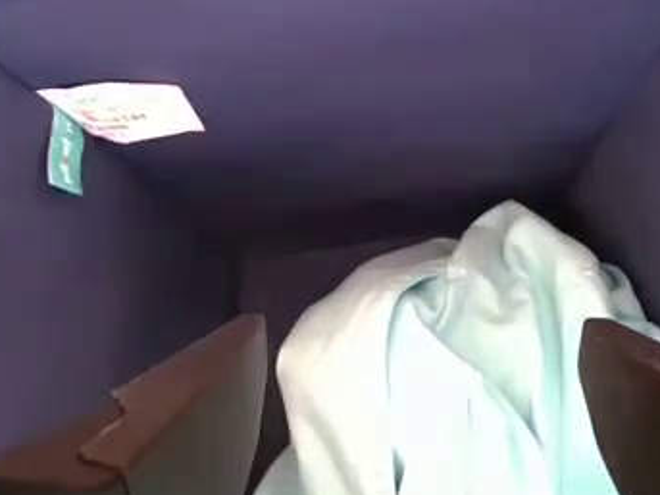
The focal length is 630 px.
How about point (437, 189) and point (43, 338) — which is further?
point (437, 189)

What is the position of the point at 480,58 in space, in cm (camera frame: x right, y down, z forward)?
(5.6, -7.0, 22.9)

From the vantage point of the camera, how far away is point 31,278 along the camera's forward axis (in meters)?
0.237

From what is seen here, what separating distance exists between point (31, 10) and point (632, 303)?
0.267 metres

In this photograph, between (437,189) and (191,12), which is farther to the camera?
(437,189)

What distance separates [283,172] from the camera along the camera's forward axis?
30.1cm

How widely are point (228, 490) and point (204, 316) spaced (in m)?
0.268

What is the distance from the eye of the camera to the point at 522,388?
0.802 ft

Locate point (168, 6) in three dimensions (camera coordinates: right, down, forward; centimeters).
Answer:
(-5.0, -7.5, 19.8)

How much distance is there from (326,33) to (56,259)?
13.4 cm

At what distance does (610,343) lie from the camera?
0.303 ft

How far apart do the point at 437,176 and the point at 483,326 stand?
0.308 feet

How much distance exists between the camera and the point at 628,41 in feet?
0.734

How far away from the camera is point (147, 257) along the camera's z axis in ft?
0.984

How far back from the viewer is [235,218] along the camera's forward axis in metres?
0.347

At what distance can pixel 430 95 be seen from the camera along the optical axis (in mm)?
251

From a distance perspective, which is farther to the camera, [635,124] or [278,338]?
[278,338]

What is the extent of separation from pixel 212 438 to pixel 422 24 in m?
0.172

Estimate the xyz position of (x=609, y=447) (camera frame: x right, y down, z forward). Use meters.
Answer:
(0.044, 0.031, 0.095)

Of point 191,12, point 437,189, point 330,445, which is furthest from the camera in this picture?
point 437,189

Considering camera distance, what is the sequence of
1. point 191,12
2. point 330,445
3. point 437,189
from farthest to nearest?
point 437,189, point 330,445, point 191,12

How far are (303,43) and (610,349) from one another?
159mm

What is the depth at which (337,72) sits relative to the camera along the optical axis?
0.232m
